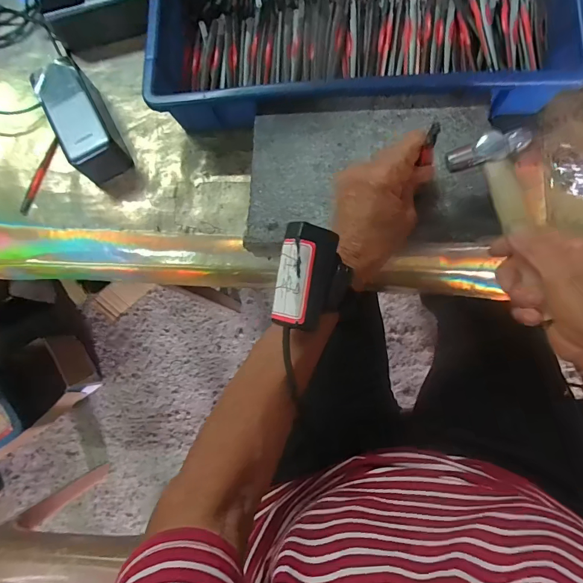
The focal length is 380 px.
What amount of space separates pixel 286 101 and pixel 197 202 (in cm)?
14.5

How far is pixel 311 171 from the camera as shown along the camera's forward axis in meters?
0.370

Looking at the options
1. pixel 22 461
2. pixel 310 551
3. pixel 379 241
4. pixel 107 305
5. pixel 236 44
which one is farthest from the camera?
pixel 22 461

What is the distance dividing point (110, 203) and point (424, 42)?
384 mm

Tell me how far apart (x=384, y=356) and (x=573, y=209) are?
0.848 feet

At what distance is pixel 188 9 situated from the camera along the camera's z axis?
439mm

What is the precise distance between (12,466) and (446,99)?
1.187 metres

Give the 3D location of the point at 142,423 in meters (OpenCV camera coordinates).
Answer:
(-0.372, 0.329, 0.950)

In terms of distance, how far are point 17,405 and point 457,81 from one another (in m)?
0.949

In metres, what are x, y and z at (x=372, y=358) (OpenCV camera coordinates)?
(0.098, 0.081, 0.461)

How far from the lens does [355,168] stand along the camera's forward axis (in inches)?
11.06

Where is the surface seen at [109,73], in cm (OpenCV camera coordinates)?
(-22.5, -27.0, 47.0)

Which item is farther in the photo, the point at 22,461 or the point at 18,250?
the point at 22,461

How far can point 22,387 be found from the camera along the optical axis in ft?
2.651

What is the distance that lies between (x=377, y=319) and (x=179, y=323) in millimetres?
612

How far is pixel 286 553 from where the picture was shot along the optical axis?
0.237 metres

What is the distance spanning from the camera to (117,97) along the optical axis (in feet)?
1.528

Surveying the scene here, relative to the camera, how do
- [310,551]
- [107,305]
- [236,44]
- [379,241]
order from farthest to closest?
[107,305], [236,44], [379,241], [310,551]

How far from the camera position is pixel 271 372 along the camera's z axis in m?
0.274

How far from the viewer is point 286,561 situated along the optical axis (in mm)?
231

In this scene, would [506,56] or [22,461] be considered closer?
[506,56]

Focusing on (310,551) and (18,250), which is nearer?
(310,551)

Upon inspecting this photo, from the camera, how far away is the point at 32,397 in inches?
31.43
